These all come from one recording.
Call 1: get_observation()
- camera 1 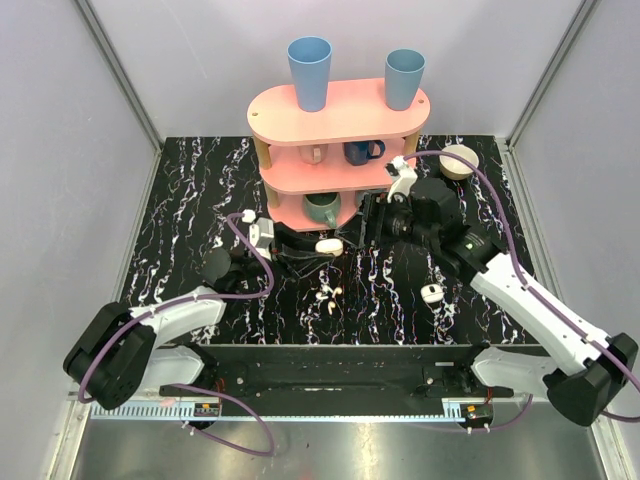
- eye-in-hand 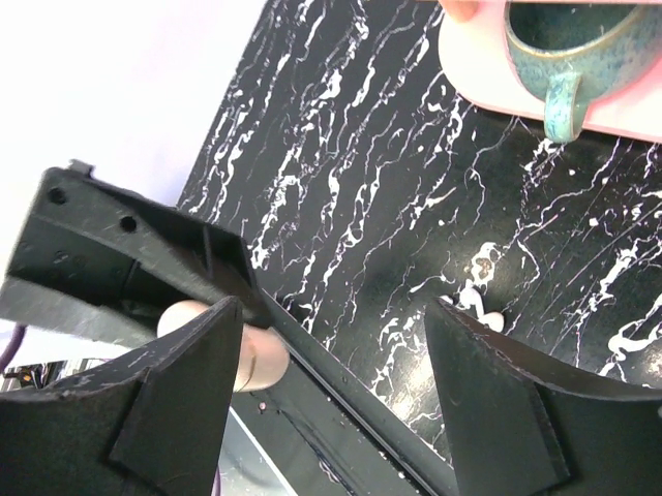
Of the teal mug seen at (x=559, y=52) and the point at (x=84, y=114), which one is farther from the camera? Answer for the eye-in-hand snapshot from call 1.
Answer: the point at (x=84, y=114)
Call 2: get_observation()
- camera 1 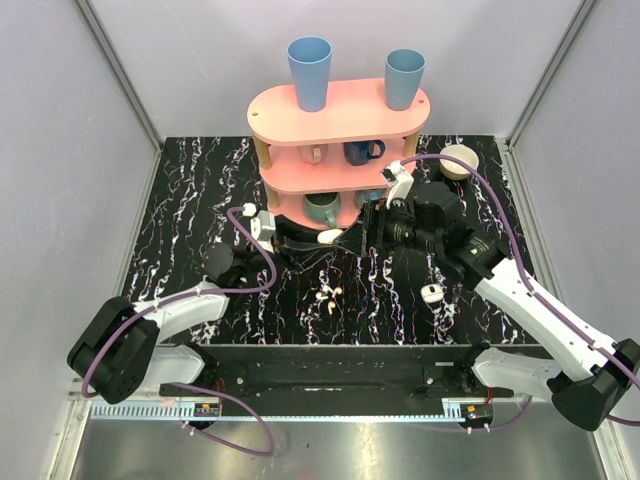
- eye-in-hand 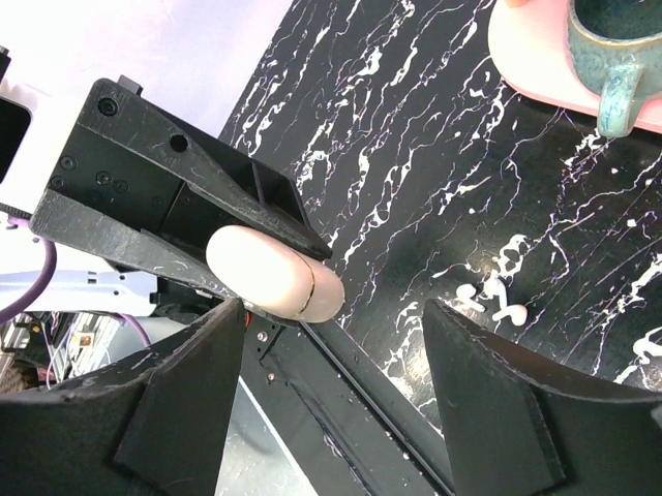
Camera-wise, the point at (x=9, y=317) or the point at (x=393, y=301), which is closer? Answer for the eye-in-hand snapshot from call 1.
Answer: the point at (x=9, y=317)
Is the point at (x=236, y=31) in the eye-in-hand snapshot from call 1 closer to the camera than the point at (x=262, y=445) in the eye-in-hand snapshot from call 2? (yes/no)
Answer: no
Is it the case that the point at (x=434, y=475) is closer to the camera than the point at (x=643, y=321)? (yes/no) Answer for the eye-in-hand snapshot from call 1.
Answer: no
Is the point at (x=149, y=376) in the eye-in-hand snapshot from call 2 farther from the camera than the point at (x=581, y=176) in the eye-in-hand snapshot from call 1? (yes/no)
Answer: no
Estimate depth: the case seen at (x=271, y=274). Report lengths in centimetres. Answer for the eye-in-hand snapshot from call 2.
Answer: ~14.0 centimetres
